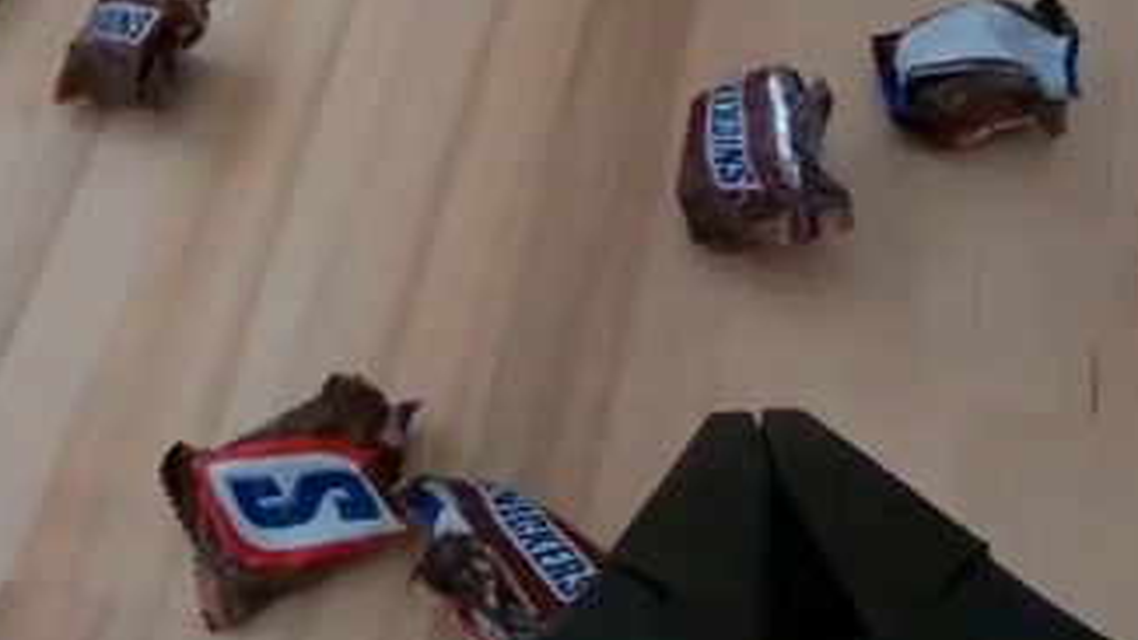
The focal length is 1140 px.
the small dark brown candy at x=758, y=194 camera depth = 22 centimetres
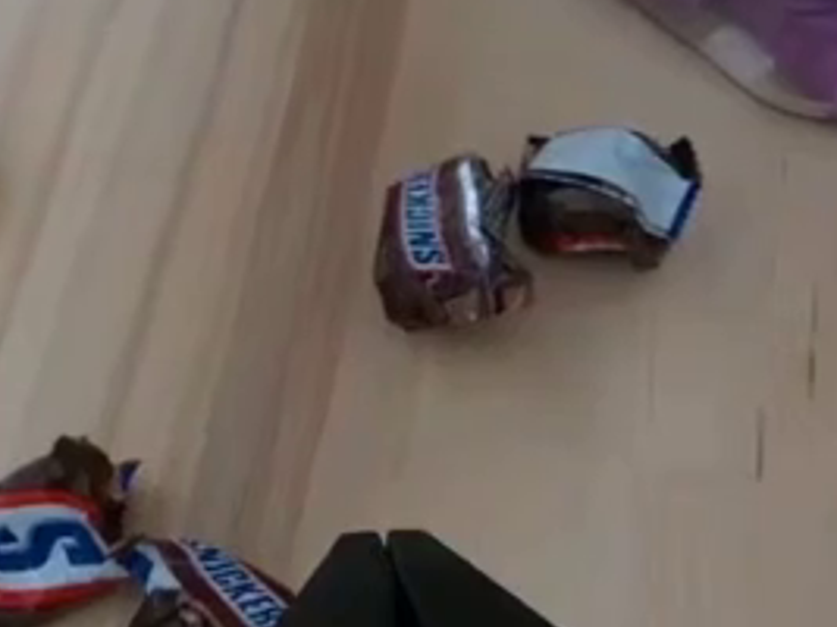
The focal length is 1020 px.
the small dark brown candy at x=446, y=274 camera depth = 22 centimetres
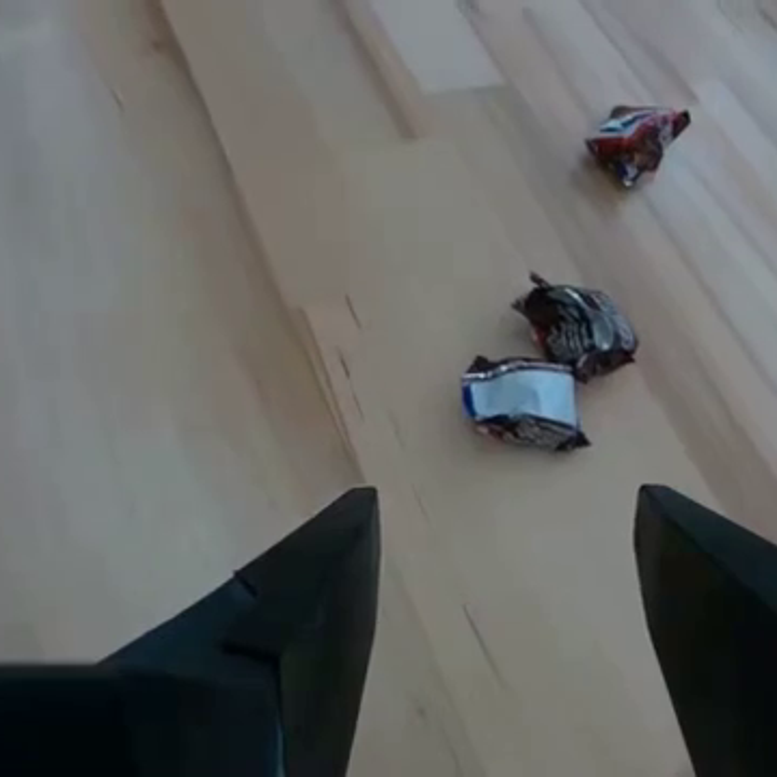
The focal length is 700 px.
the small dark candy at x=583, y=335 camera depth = 23 centimetres
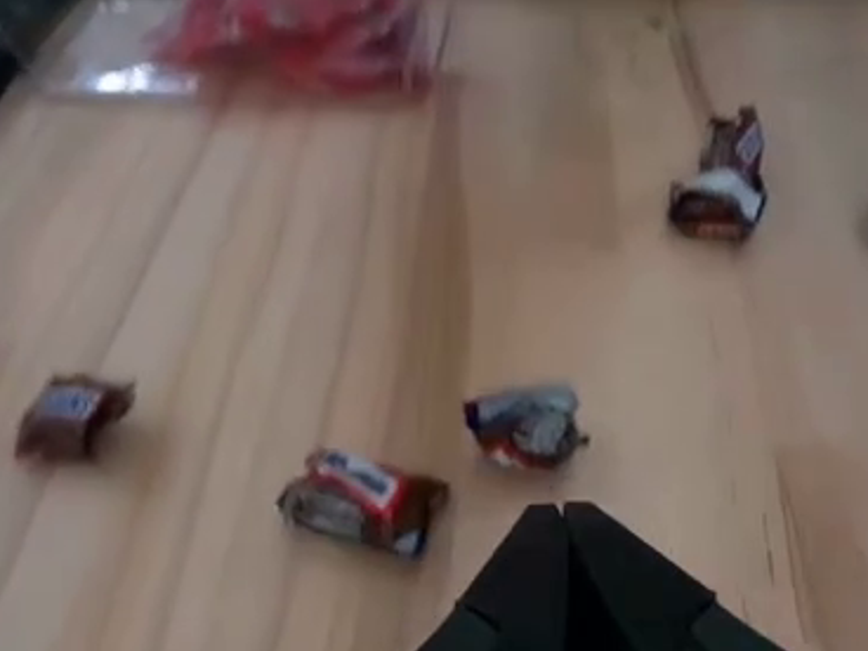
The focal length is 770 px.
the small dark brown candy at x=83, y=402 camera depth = 26 centimetres
